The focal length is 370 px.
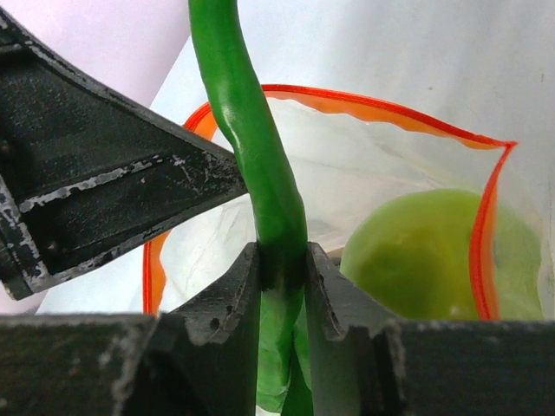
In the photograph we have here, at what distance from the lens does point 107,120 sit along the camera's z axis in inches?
4.58

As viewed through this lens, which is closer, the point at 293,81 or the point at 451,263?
the point at 451,263

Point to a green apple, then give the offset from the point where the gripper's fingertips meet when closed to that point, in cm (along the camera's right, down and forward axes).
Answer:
(435, 251), offset (6.9, 0.2, 1.7)

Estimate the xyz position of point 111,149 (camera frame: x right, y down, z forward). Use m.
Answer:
(-0.052, -0.018, 0.118)

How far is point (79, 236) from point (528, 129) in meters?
0.38

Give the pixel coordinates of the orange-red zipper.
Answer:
(366,106)

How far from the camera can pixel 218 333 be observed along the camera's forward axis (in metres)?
0.06

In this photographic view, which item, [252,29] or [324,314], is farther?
[252,29]

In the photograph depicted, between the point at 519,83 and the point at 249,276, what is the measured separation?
0.38m

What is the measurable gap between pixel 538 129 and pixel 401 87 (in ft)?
0.50

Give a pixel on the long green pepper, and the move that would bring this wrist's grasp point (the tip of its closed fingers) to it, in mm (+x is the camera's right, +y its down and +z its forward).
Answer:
(257, 147), offset (-8, -35, -40)

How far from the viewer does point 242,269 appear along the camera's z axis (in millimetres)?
112

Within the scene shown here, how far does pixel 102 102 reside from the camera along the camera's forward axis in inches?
4.51

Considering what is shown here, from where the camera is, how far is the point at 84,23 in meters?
0.65

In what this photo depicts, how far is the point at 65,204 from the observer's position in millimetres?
112

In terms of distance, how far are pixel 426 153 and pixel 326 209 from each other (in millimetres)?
117

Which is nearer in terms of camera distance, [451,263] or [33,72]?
[33,72]

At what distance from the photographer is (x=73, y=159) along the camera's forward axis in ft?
0.37

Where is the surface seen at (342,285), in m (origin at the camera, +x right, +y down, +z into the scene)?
(0.017, 0.021, 0.098)

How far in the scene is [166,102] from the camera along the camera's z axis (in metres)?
0.69
